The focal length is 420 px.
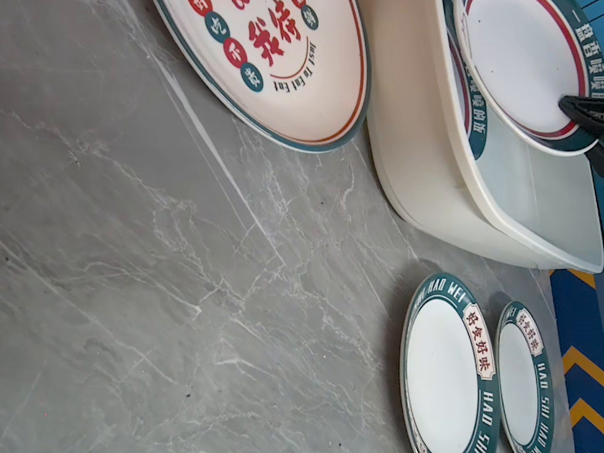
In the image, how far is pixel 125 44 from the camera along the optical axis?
22.5cm

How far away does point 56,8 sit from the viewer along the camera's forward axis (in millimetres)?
204

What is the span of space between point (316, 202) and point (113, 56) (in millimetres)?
152

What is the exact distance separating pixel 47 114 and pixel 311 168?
0.171 m

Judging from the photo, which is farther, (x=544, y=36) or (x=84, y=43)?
(x=544, y=36)

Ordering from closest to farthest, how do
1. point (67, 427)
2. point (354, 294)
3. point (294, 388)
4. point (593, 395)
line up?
point (67, 427), point (294, 388), point (354, 294), point (593, 395)

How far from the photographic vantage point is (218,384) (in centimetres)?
21.5

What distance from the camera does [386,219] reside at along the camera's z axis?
37.0 centimetres

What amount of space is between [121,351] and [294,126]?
176 mm

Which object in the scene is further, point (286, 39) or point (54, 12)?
point (286, 39)

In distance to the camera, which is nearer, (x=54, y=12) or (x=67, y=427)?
(x=67, y=427)

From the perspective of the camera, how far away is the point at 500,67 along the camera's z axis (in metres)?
0.414

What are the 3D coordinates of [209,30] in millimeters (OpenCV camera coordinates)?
(-56, -109, 263)

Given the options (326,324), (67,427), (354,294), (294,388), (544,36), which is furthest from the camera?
(544,36)

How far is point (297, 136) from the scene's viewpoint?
28.5 cm

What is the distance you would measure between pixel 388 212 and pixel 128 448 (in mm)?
270

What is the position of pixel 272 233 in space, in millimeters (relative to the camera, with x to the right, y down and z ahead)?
(-19, 6, 268)

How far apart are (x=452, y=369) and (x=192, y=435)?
277mm

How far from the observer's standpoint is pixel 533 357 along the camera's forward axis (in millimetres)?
538

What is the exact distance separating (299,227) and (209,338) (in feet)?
0.330

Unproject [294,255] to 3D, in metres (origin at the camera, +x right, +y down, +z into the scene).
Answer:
(-0.005, 0.019, 0.277)

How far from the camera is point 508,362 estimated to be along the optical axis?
49.2 cm

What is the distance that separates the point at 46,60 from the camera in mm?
194
